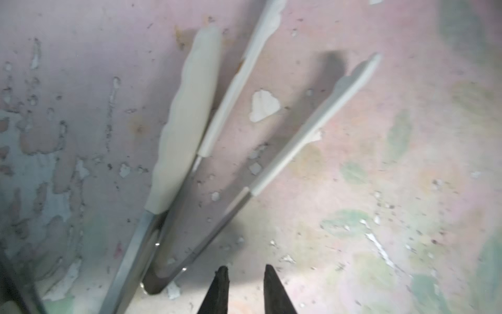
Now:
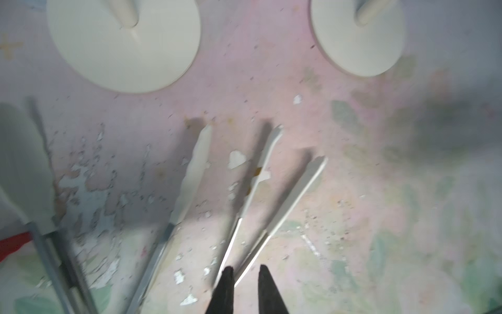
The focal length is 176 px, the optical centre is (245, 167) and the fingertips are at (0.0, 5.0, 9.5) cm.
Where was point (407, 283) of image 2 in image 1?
out of view
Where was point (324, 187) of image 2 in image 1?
[411, 156]
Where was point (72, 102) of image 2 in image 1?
out of view
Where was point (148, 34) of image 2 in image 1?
out of view
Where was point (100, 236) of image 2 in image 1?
[50, 225]
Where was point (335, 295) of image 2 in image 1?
out of view
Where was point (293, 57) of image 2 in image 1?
out of view
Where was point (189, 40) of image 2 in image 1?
out of view
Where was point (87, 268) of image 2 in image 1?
[36, 271]
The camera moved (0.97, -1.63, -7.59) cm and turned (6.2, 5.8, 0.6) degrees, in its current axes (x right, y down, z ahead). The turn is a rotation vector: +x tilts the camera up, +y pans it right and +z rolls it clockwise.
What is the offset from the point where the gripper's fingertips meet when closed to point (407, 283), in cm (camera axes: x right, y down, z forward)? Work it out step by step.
Match in image 1: out of view, so can't triangulate
Depth ≈ 23.1 cm
Right of the camera ≈ 21.5 cm
Down from the camera ≈ 14.2 cm
From the fingertips = (right, down, depth) - fingertips = (21.5, 14.2, 23.1) - (0.0, 5.0, 9.5) = (21.5, 9.2, 13.6) cm
If I closed now, would that point be between the fingertips? no
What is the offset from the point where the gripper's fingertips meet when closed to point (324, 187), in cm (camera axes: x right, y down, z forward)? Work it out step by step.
Match in image 1: (411, 156)
Lens distortion: small
Corrected for the turn = (411, 156) rotated by (-6.2, -5.8, -0.6) degrees = (380, 174)
Shift in x = 380 - 324 = 56 px
Pixels from centre = 380 - 245 = 135 px
Depth = (focal length · move right - pixels from centre · move ahead) / shift = (176 · 0.97 - 135 · (-7.59)) / 56 = (170.72 - (-1024.65)) / 56 = 1195.37 / 56 = 21.3 cm
Right of the camera ≈ 9.5 cm
Down from the camera ≈ 2.2 cm
From the fingertips = (right, down, depth) - fingertips = (9.5, 2.2, 21.3) - (0.0, 5.0, 9.5) = (9.5, -2.8, 11.8) cm
If I closed now, would that point be between the fingertips? no
